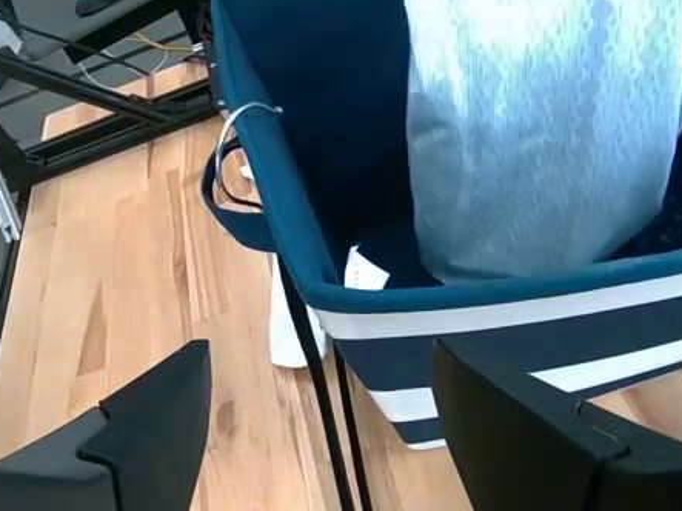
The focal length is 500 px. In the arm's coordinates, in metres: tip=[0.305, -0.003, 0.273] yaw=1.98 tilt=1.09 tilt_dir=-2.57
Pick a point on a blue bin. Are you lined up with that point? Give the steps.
Blue bin: pixel (602, 325)
Where the gripper would land if it went straight down: below the picture
Offset right in the picture ≈ 0.082 m
Offset up in the picture ≈ 0.043 m
Picture right, in the arm's axes = (cos(yaw), sin(yaw)) = (cos(1.98), sin(1.98)) = (-0.398, 0.917)
Picture up, in the arm's axes = (-sin(yaw), cos(yaw)) = (-0.917, -0.398)
Move = offset right · picture right + offset up · picture up = 0.082 · (-0.398, 0.917) + 0.043 · (-0.917, -0.398) = (-0.072, 0.058) m
Target = tip + move = (0.305, -0.003) + (-0.072, 0.058) = (0.233, 0.055) m
Distance to move = √((-0.072)² + 0.058²) = 0.092 m
Lined up (within 0.02 m)? 0.092 ≥ 0.02, so no
